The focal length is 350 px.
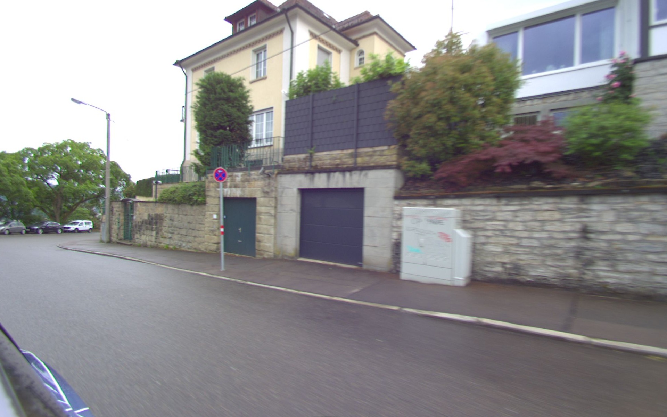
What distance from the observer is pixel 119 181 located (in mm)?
57670

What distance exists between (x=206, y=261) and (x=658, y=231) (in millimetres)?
11578

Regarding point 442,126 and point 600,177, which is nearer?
point 600,177

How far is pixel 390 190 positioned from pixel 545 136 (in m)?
3.57

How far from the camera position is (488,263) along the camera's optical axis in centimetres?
743

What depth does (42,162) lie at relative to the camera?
46.8 metres

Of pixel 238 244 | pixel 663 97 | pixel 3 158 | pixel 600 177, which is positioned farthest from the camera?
pixel 3 158

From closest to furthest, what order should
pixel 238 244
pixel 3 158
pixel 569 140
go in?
1. pixel 569 140
2. pixel 238 244
3. pixel 3 158

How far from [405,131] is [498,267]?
12.7 feet

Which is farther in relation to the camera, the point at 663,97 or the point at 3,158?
the point at 3,158

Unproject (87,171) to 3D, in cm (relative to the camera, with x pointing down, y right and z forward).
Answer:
(-588, -4079, 5857)

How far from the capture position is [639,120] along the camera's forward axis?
6.17 metres

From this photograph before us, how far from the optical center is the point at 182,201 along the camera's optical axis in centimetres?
1532

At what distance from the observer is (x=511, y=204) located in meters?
7.19

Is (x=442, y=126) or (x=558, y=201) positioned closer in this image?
(x=558, y=201)

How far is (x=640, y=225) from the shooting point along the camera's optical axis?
19.4 ft

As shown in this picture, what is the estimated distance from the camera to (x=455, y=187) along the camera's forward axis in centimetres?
803

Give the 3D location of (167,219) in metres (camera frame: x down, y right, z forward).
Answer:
(0.57, -7.66, 16.55)

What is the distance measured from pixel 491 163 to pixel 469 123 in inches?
39.9

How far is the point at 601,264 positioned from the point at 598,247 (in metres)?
0.30

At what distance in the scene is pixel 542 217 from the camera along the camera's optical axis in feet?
22.3

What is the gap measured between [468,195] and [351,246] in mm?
3606

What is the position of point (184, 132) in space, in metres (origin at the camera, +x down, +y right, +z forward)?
(-5.27, -10.42, 25.15)
